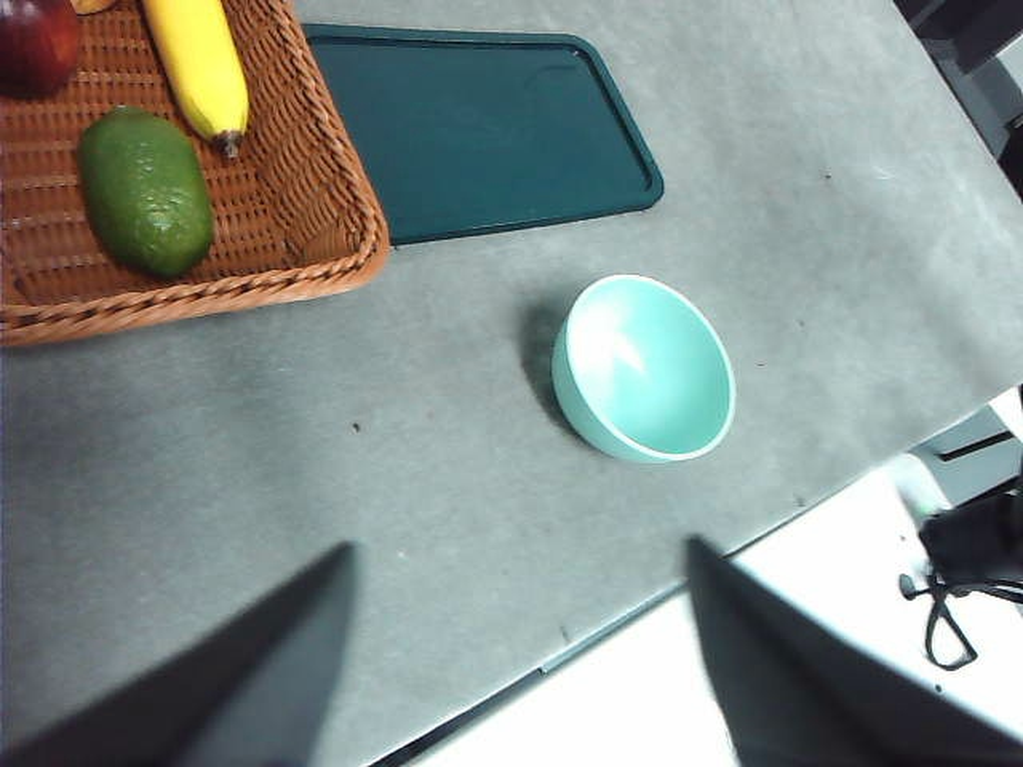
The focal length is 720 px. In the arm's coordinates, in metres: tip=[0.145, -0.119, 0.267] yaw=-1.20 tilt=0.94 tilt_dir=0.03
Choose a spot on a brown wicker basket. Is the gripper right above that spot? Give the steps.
Brown wicker basket: at (299, 219)
Where the gripper would land: (292, 706)
Offset right in the picture ≈ -0.037 m
Offset up in the picture ≈ 0.239 m
Picture right, in the arm's axes = (cos(yaw), sin(yaw)) = (cos(-1.20), sin(-1.20)) = (0.362, -0.932)
Picture up, in the arm's axes = (-sin(yaw), cos(yaw)) = (0.932, 0.362)
Move = offset right * picture right + offset up * picture up = -0.037 * (0.362, -0.932) + 0.239 * (0.932, 0.362) = (0.209, 0.121) m
Goal = tip + move = (0.145, -0.119) + (0.209, 0.121) = (0.354, 0.002) m
Length of the move = sqrt(0.209^2 + 0.121^2) = 0.241 m
Lined up (within 0.02 m)? 0.241 >= 0.02, so no
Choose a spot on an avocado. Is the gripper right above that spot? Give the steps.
Avocado: at (147, 198)
Where the gripper would land: (292, 706)
Offset right in the picture ≈ -0.102 m
Offset up in the picture ≈ 0.195 m
Picture right, in the arm's axes = (cos(yaw), sin(yaw)) = (cos(-1.20), sin(-1.20)) = (0.362, -0.932)
Picture up, in the arm's axes = (-sin(yaw), cos(yaw)) = (0.932, 0.362)
Move = offset right * picture right + offset up * picture up = -0.102 * (0.362, -0.932) + 0.195 * (0.932, 0.362) = (0.145, 0.166) m
Goal = tip + move = (0.145, -0.119) + (0.145, 0.166) = (0.290, 0.047) m
Length of the move = sqrt(0.145^2 + 0.166^2) = 0.220 m
Lined up (within 0.02 m)? 0.220 >= 0.02, so no
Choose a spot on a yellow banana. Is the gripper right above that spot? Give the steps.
Yellow banana: at (189, 31)
Where the gripper would land: (292, 706)
Offset right in the picture ≈ -0.108 m
Offset up in the picture ≈ 0.312 m
Picture right, in the arm's axes = (cos(yaw), sin(yaw)) = (cos(-1.20), sin(-1.20)) = (0.362, -0.932)
Picture up, in the arm's axes = (-sin(yaw), cos(yaw)) = (0.932, 0.362)
Move = offset right * picture right + offset up * picture up = -0.108 * (0.362, -0.932) + 0.312 * (0.932, 0.362) = (0.252, 0.214) m
Goal = tip + move = (0.145, -0.119) + (0.252, 0.214) = (0.397, 0.095) m
Length of the move = sqrt(0.252^2 + 0.214^2) = 0.331 m
Lined up (within 0.02 m)? 0.331 >= 0.02, so no
